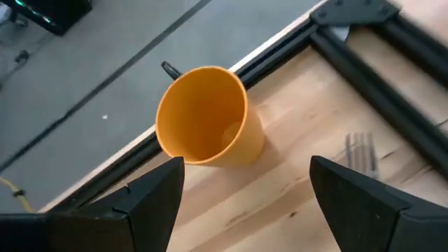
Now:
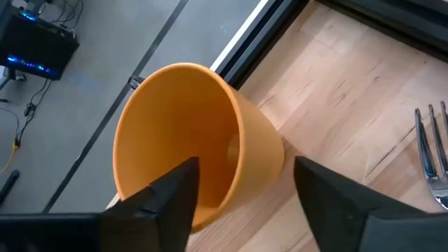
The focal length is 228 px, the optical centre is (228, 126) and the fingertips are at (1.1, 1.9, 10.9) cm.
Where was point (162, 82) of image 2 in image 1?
[200, 78]
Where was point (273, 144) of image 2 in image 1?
[258, 138]
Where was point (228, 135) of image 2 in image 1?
[227, 123]
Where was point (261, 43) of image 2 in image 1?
[267, 66]
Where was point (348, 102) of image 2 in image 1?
[313, 122]
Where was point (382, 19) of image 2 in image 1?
[347, 74]
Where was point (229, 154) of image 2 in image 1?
[224, 137]
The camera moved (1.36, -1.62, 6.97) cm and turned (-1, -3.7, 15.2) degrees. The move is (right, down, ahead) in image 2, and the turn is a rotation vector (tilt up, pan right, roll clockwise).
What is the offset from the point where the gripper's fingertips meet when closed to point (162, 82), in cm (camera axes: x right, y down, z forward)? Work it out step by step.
In image 1: (200, 78)
Lens distortion: small
Without the rotation = (200, 78) rotated by (1, 3.7, -15.2) degrees = (203, 81)
Disparity in x = 203 - 162 = 41 px
Pixels from centre = 203 - 228 = -25 px
Depth = (focal length × move right - pixels from centre × move ahead) / disparity = (228 × 1.36 - (-25) × 6.97) / 41 = (310.08 - (-174.25)) / 41 = 484.33 / 41 = 11.8 cm
Right of the camera = (x - centre x) × depth / focal length = (162 - 228) × 11.8 / 228 = -3.4 cm
Down from the camera = (y - centre y) × depth / focal length = (82 - 126) × 11.8 / 228 = -2.3 cm
From the fingertips = (right, down, depth) - fingertips = (-3.4, -2.3, 11.8) - (1.1, 1.9, 10.9) = (-4.5, -4.2, 0.9) cm
Between the fingers? no
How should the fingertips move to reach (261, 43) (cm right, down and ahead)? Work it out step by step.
In image 1: (267, 66)
Lens distortion: small
Without the rotation = (267, 66) rotated by (1, 3.7, -15.2) degrees = (264, 51)
Disparity in y = 51 - 43 = 8 px, too small to triangulate
Depth ≈ 19.9 cm
Right of the camera = (x - centre x) × depth / focal length = (261 - 228) × 19.9 / 228 = 2.9 cm
Down from the camera = (y - centre y) × depth / focal length = (43 - 126) × 19.9 / 228 = -7.2 cm
From the fingertips = (right, down, depth) - fingertips = (2.9, -7.2, 19.9) - (1.1, 1.9, 10.9) = (1.8, -9.1, 9.0) cm
Between the fingers? no
